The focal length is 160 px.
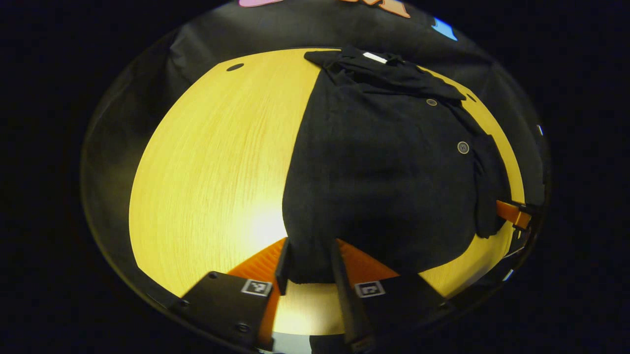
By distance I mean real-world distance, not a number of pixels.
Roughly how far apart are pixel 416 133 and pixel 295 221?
0.185 meters

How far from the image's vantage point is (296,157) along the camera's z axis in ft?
0.519

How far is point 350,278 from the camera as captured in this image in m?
0.075

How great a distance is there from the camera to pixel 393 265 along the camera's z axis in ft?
0.375

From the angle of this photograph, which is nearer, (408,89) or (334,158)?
(334,158)

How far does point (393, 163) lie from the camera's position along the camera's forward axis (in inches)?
5.87

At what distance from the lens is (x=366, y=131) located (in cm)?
16.3

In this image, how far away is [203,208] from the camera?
5.29 inches

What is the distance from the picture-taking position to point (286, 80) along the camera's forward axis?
8.79 inches

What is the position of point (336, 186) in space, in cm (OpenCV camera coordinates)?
(2.1, 0.8, 14.5)

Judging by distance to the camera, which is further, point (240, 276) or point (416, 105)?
point (416, 105)

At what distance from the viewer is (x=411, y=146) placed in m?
0.155

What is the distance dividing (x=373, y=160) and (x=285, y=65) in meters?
0.323

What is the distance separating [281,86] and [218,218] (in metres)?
0.240

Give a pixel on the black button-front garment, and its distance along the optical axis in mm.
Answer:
(389, 171), 147 mm

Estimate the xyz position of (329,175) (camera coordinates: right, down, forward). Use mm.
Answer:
(14, -3, 150)

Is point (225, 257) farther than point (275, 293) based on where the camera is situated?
Yes

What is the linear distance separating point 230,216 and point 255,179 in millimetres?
50
